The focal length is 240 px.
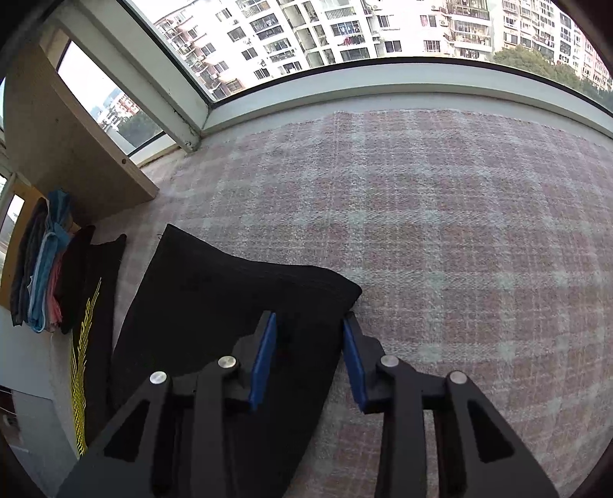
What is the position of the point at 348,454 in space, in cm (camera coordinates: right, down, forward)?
(2.4, 11.6, 10.0)

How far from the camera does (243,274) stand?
0.165 metres

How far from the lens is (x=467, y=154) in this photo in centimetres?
14.0

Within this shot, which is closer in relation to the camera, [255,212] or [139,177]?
[255,212]

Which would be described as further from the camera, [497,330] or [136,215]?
[136,215]

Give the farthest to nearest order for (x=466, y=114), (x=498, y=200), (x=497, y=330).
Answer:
(x=466, y=114) → (x=498, y=200) → (x=497, y=330)

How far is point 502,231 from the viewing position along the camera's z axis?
0.372ft

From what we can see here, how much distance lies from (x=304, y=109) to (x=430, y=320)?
23.7 cm

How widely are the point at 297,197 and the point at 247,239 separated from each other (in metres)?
0.051

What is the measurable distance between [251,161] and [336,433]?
0.793 feet

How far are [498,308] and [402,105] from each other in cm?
19.4

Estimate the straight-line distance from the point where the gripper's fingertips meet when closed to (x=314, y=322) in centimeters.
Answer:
0.3

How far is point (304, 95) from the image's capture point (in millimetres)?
213

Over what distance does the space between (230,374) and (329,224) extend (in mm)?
117

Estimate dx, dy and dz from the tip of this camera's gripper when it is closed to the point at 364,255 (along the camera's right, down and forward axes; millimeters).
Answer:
(34, -36, 15)

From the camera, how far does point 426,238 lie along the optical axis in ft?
0.436

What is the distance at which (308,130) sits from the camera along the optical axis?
21.0 cm

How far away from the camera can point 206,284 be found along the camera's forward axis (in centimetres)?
17.4

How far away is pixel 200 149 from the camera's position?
0.284 meters

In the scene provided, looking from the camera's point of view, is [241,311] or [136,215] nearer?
[241,311]

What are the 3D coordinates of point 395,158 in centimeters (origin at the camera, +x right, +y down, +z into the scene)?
(6.8, -7.5, 16.3)

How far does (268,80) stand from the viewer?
227 mm

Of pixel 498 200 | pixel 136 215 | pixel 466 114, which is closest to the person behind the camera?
pixel 498 200

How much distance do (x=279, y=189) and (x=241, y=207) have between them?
0.039m

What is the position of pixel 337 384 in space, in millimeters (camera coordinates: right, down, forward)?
(17, 71, 117)

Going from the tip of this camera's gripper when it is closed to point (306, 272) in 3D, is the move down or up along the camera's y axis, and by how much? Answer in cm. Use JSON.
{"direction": "up", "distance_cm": 2.6}

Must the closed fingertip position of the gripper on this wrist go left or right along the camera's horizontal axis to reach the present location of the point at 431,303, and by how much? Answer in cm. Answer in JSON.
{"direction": "right", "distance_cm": 6.9}
